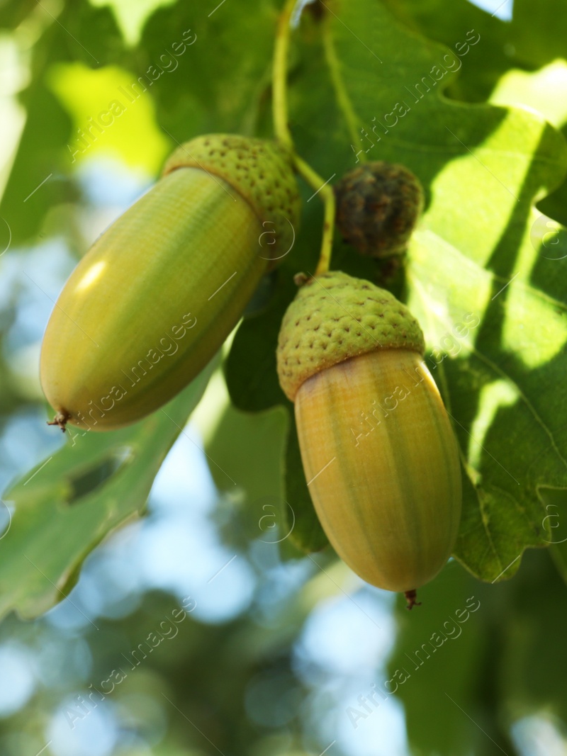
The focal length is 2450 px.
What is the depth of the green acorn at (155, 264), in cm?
24.0
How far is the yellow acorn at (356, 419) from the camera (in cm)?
23.4
